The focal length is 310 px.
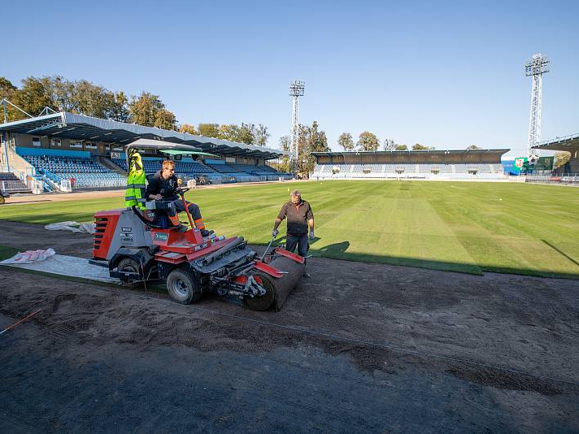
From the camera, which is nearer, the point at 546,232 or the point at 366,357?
the point at 366,357

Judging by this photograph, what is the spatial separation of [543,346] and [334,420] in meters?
3.34

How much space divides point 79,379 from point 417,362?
3.93m

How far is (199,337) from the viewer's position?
4.35 meters

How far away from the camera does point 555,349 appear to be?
4211mm

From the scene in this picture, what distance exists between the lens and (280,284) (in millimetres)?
5140

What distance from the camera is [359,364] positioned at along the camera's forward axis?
379 centimetres

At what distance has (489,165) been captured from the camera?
72950mm

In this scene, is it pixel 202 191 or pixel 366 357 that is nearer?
pixel 366 357

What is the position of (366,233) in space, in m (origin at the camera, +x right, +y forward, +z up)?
(2.79, 11.46, -0.61)

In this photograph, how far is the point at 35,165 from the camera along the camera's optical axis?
3239 centimetres

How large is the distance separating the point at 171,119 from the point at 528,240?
68.8m

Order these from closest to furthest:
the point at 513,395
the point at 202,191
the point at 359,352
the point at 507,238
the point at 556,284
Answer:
the point at 513,395 → the point at 359,352 → the point at 556,284 → the point at 507,238 → the point at 202,191

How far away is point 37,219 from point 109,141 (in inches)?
1251

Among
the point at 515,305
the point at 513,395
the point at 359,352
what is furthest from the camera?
the point at 515,305

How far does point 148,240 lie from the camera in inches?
228

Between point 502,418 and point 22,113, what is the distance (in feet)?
203

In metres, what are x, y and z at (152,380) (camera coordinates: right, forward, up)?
(-1.51, 3.45, -1.80)

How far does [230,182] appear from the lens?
168ft

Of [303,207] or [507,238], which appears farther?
[507,238]

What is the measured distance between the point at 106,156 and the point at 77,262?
40.5 metres

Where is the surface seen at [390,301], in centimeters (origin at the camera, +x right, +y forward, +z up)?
(184, 573, -155)

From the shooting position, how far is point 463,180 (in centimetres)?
6596
